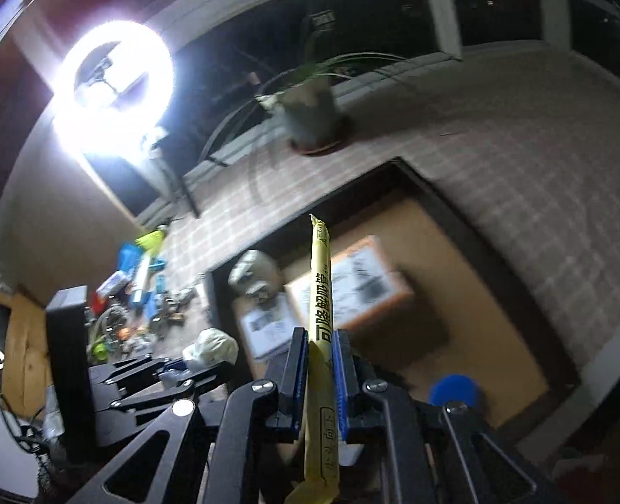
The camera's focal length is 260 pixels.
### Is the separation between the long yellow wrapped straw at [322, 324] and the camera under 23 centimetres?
yes

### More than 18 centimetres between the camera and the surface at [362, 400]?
no

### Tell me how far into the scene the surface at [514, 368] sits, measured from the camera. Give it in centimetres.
18.6 centimetres

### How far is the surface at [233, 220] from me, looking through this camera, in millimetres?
468 millimetres

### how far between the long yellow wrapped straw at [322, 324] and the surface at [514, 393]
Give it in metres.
0.226 metres

